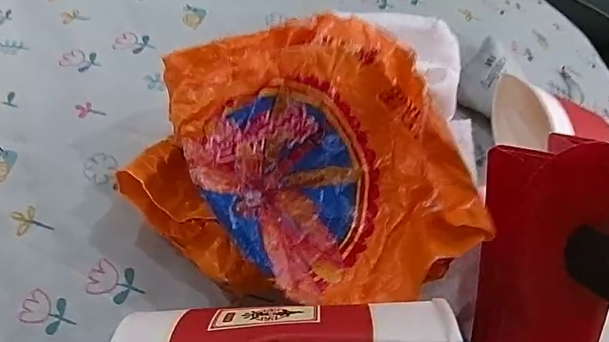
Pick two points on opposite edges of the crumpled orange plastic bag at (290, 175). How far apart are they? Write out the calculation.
Physical span: about 11.9 cm
Edge pixels: (143, 214), (453, 133)
Span in pixels = sqrt((453 - 143)^2 + (214 - 133)^2) = 320 px
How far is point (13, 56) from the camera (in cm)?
21.9
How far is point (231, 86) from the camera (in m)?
0.152
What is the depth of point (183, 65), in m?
0.165
